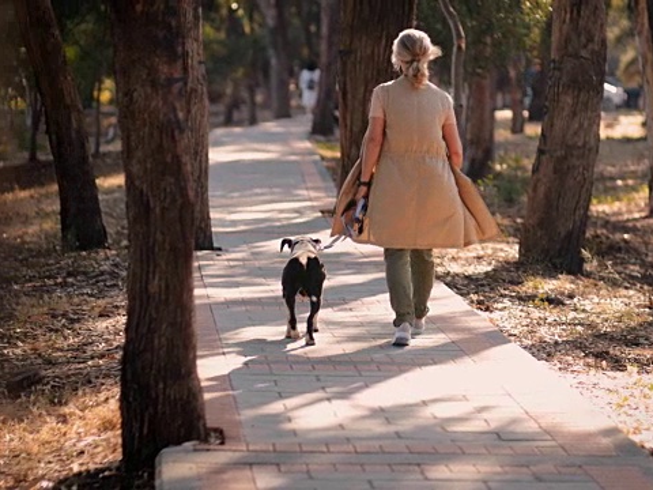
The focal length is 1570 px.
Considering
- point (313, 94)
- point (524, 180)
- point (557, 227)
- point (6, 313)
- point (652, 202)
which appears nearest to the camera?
point (6, 313)

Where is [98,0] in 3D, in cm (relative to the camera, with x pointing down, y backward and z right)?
(-384, -2484, -358)

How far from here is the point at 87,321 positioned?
1114 centimetres

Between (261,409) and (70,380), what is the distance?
74.2 inches

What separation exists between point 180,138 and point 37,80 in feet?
28.7

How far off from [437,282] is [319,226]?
4152 millimetres

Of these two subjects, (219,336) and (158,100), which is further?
(219,336)

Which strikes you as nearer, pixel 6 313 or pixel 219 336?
pixel 219 336

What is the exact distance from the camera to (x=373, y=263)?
13.1 meters

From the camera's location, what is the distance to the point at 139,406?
6.79 m

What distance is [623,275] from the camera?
14964 millimetres

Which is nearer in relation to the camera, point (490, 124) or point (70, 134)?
point (70, 134)

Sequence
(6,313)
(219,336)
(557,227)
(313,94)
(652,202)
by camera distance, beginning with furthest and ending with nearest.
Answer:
(313,94) > (652,202) > (557,227) > (6,313) > (219,336)

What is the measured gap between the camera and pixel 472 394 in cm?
799

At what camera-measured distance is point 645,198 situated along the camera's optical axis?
22.8 meters

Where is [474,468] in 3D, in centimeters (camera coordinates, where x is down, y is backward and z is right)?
(93, -652, 61)

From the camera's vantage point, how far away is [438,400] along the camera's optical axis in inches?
307

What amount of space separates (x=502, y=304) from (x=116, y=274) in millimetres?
3606

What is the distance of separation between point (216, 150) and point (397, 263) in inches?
826

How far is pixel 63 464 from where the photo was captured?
23.4ft

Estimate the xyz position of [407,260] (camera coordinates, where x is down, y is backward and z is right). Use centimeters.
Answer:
(9, -922, 47)

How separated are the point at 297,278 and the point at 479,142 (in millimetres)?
17307

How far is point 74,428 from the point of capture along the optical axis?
7780mm
